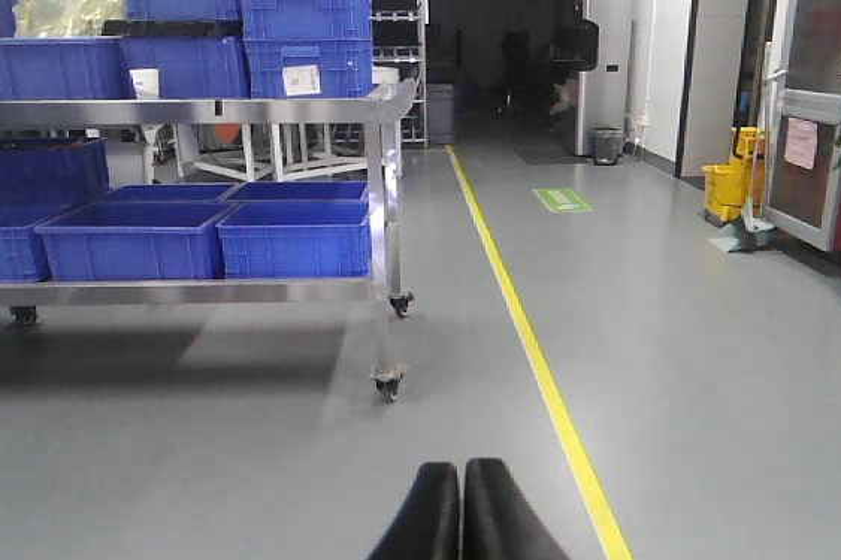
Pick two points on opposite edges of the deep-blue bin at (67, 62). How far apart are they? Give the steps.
Real size ≈ 15.2 cm
Edges: (67, 39), (67, 99)
Size in pixels = 99 − 39 = 60 px
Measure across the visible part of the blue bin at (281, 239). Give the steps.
Real size ≈ 36.4 cm
Edges: (221, 239), (369, 239)
Size in pixels = 369 − 221 = 148 px
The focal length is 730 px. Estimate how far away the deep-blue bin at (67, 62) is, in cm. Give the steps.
Depth = focal length × real size ÷ size in pixels = 730 × 15.2 ÷ 60 = 184.9 cm
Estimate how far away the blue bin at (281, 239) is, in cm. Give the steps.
Depth = focal length × real size ÷ size in pixels = 730 × 36.4 ÷ 148 = 179.5 cm
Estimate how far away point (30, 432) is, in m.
1.93
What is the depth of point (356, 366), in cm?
230.6
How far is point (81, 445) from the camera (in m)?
1.87
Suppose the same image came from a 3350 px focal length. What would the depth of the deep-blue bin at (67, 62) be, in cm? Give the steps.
Depth = focal length × real size ÷ size in pixels = 3350 × 15.2 ÷ 60 = 848.7 cm
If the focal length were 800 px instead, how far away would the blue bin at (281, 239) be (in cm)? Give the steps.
Depth = focal length × real size ÷ size in pixels = 800 × 36.4 ÷ 148 = 196.8 cm
